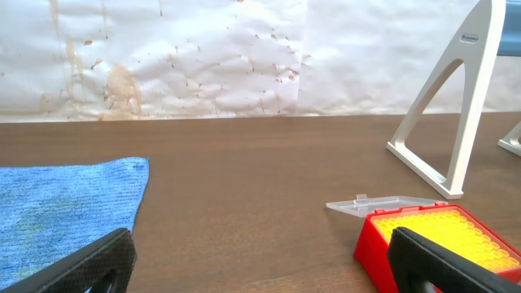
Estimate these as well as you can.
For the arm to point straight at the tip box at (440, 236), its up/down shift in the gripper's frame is 0.124 m down.
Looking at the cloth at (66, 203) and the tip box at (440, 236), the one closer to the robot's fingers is the tip box.
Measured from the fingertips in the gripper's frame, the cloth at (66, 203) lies 0.257 m left, 0.140 m down and 0.183 m forward.
